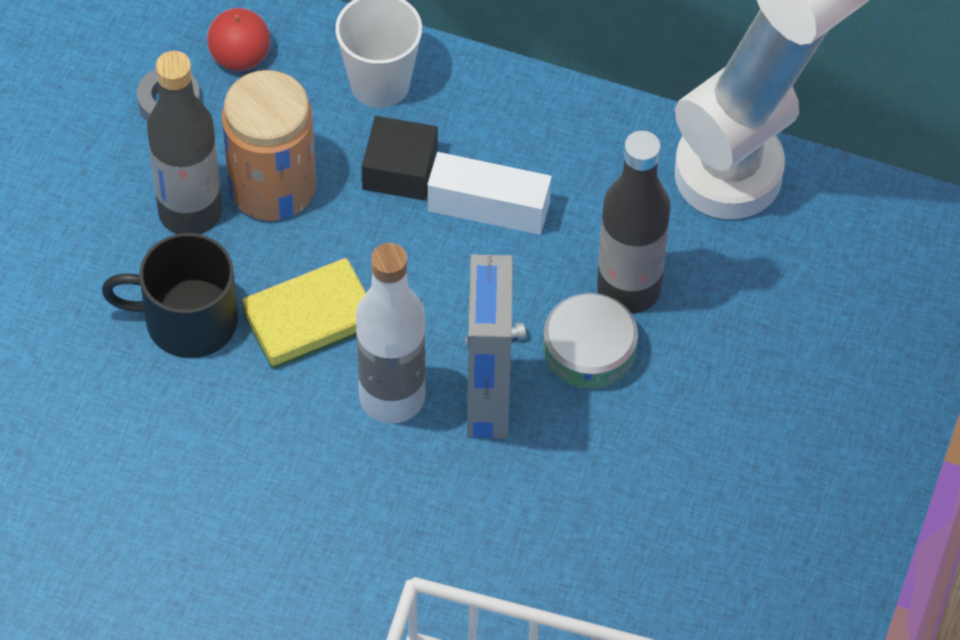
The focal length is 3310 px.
What's the range from the camera to the point at (430, 15)?

3.77 m.

How far is the bottle seen at (390, 341) to the sponge seen at (305, 313)?

0.17 m.

What's the spatial distance between the jar seen at (269, 145) and the block seen at (489, 193)?

0.22 m.

